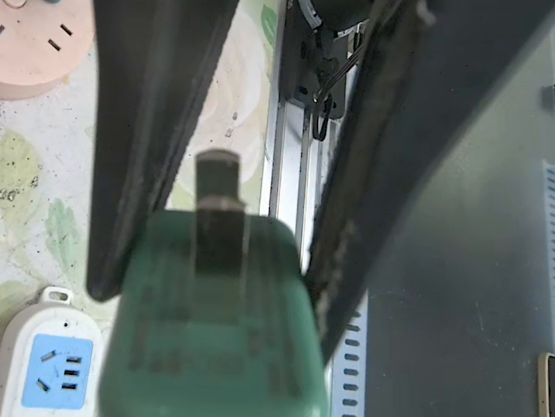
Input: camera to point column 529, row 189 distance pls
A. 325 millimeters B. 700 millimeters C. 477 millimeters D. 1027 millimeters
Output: B
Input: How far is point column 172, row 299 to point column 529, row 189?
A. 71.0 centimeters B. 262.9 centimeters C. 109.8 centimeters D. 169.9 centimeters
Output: A
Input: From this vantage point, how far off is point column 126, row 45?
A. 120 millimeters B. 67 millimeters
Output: B
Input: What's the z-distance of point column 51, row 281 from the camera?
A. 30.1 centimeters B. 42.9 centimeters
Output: A
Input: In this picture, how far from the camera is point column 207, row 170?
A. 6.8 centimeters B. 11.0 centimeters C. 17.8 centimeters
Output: A
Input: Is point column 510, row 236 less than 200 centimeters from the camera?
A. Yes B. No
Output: A
